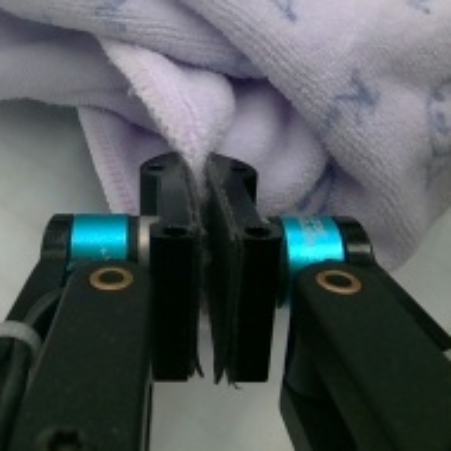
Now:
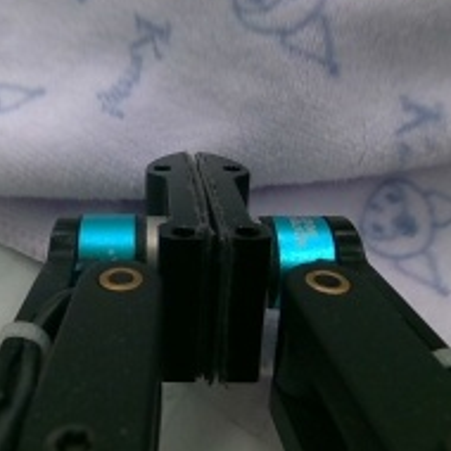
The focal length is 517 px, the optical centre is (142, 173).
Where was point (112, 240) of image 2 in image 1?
moved
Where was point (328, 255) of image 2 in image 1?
on the gripper
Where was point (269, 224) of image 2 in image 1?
on the gripper
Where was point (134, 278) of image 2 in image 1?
on the gripper
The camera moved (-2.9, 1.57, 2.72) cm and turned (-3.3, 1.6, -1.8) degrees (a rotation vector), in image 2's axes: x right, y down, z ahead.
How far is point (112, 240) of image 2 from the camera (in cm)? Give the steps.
Match in image 1: it moved, so can't triangulate
Depth by eye ≈ 8.4 cm
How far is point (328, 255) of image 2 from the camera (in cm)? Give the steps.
Match in image 1: it moves with the camera, so can't triangulate
Depth by eye ≈ 8.1 cm
